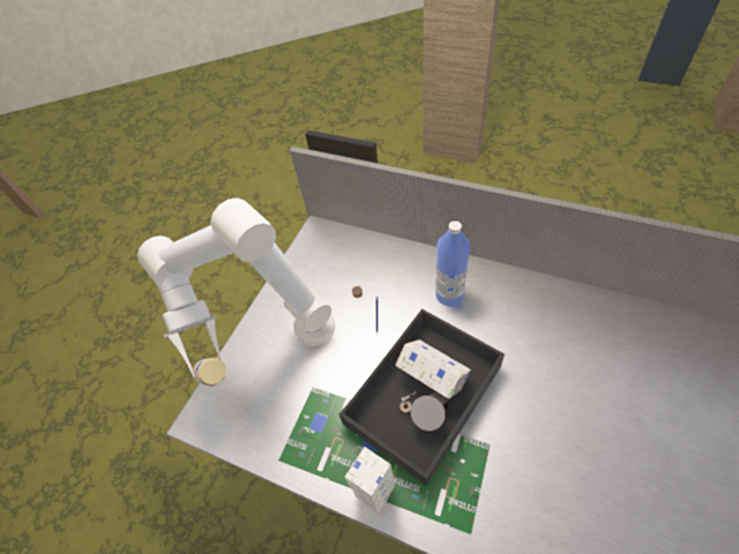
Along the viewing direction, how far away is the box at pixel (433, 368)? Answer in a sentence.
Looking through the camera, the box at pixel (433, 368) is about 1170 millimeters away.
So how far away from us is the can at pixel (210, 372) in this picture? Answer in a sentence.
Measured from the camera, the can at pixel (210, 372) is 1113 millimeters away.
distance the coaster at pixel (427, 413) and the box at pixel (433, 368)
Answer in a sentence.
The straight-line distance between the coaster at pixel (427, 413) and the box at pixel (433, 368) is 111 millimeters.
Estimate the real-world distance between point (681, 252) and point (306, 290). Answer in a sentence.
The estimated distance from point (306, 290) to point (681, 252) is 972 millimeters.
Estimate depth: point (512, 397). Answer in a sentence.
From where the picture was taken, point (512, 397) is about 1219 millimeters away.
